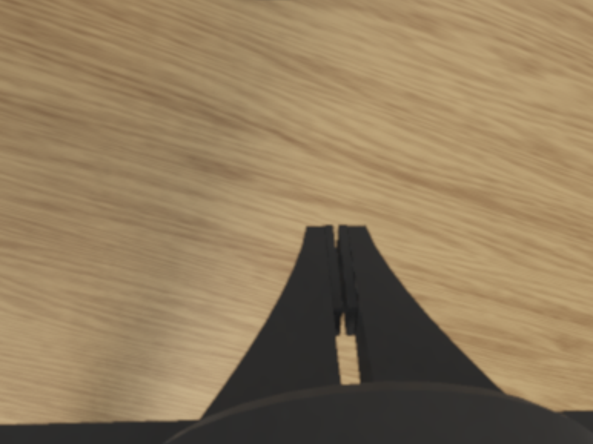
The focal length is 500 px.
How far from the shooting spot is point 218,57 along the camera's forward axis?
0.279 metres

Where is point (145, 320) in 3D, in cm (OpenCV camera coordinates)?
(-11.1, 7.1, 37.8)

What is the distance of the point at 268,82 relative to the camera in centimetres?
28.9

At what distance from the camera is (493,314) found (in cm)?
39.6

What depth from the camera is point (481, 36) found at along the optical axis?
0.282 meters

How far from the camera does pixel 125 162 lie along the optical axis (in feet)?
1.016

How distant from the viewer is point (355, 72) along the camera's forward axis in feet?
0.947

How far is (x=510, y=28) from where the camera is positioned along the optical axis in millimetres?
280

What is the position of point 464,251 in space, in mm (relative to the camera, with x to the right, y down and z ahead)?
(119, 20, 363)

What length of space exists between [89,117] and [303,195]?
139mm

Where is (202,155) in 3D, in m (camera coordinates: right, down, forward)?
(-0.059, -0.041, 0.311)

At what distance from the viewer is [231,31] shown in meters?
0.272

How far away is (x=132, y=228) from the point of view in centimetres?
33.5
